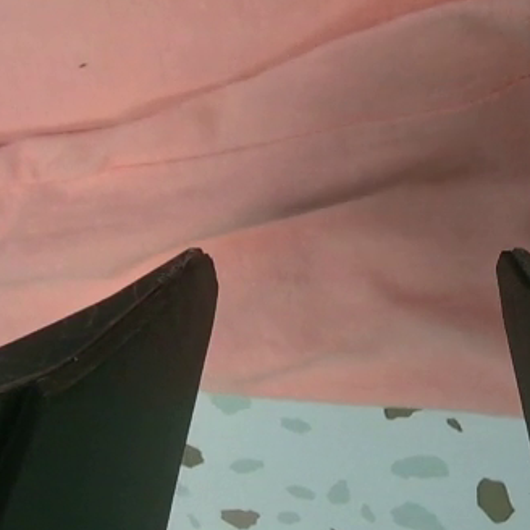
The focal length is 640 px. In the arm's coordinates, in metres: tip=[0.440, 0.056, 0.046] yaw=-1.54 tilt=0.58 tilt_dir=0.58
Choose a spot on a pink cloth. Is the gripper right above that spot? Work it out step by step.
Pink cloth: at (320, 37)
Spot straight below the gripper: (392, 210)
Gap right in the picture ≈ -0.021 m
Gap up in the picture ≈ 0.047 m
Picture right, in the arm's axes = (cos(yaw), sin(yaw)) = (cos(-1.54), sin(-1.54)) = (0.031, -1.000)
Picture up, in the arm's axes = (-sin(yaw), cos(yaw)) = (1.000, 0.031)
Move = gap right · picture right + gap up · picture up = -0.021 · (0.031, -1.000) + 0.047 · (1.000, 0.031) = (0.046, 0.022) m
New position = tip + move = (0.440, 0.056) + (0.046, 0.022) = (0.486, 0.078) m
Length of the move = √(0.046² + 0.022²) = 0.051 m
Lined up (within 0.02 m)? 0.051 ≥ 0.02, so no
